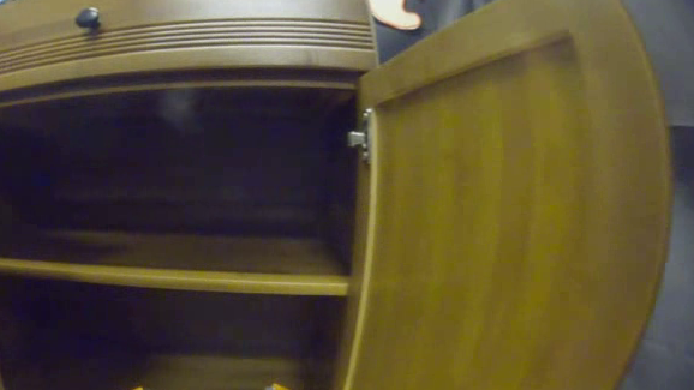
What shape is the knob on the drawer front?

Rounded

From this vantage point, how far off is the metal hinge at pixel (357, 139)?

32.8 cm

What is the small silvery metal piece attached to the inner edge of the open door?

A hinge

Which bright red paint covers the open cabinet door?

None; it's brown wood

